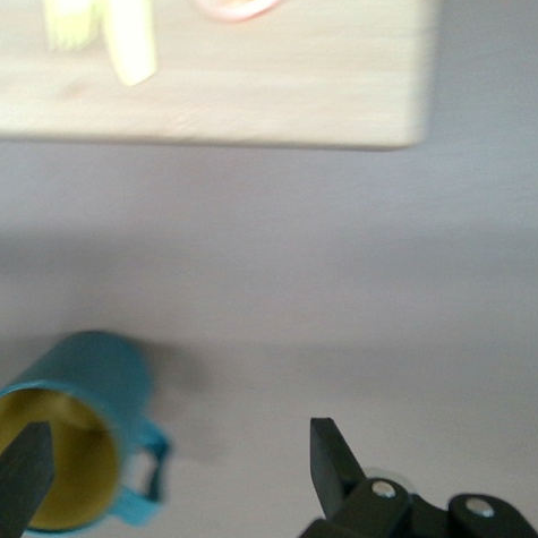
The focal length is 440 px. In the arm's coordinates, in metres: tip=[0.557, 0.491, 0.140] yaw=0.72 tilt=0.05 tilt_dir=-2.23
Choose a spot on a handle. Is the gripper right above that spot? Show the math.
Handle: pixel (136, 509)
Where the gripper would land: (203, 330)
Error right in the picture ≈ -0.034 m
Error up in the picture ≈ -0.081 m
Picture right, in the arm's axes = (cos(yaw), sin(yaw)) = (cos(0.72), sin(0.72)) = (0.752, 0.659)
Picture up, in the arm's axes = (-sin(yaw), cos(yaw)) = (-0.659, 0.752)
Move = error right · picture right + error up · picture up = -0.034 · (0.752, 0.659) + (-0.081) · (-0.659, 0.752) = (0.028, -0.083) m
New position = tip + move = (0.557, 0.491) + (0.028, -0.083) = (0.585, 0.408) m
Length of the move = √(0.028² + (-0.083)²) = 0.088 m
Lined up (within 0.02 m)? 0.088 ≥ 0.02, so no
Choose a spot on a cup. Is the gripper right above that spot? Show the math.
Cup: pixel (88, 385)
Where the gripper would land: (203, 330)
Error right in the picture ≈ -0.053 m
Error up in the picture ≈ -0.006 m
Picture right, in the arm's axes = (cos(yaw), sin(yaw)) = (cos(0.72), sin(0.72)) = (0.752, 0.659)
Picture up, in the arm's axes = (-sin(yaw), cos(yaw)) = (-0.659, 0.752)
Move = error right · picture right + error up · picture up = -0.053 · (0.752, 0.659) + (-0.006) · (-0.659, 0.752) = (-0.036, -0.039) m
New position = tip + move = (0.557, 0.491) + (-0.036, -0.039) = (0.521, 0.452) m
Length of the move = √((-0.036)² + (-0.039)²) = 0.053 m
Lined up (within 0.02 m)? 0.053 ≥ 0.02, so no
